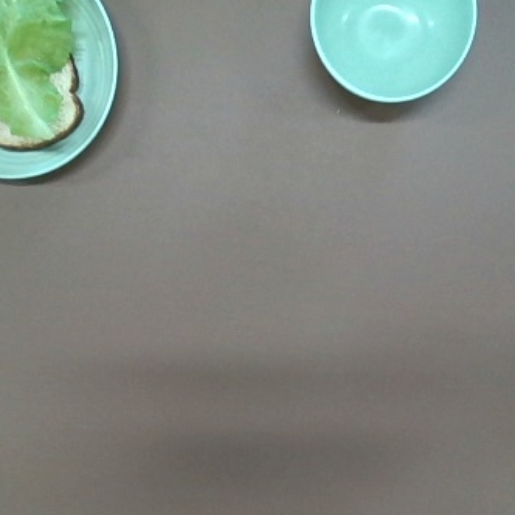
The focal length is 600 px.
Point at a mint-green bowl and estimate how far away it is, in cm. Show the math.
Location: (391, 13)
Opposite edges: (311, 27), (475, 27)
Span in the image = 475 - 311 = 164 px
Real span ~ 13.5 cm
Distance = focal length * real span / span in the image = 600 * 13.5 / 164 = 49.4 cm
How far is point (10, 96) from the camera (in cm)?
51.1
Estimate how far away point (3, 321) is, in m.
0.585
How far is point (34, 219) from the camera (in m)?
0.568
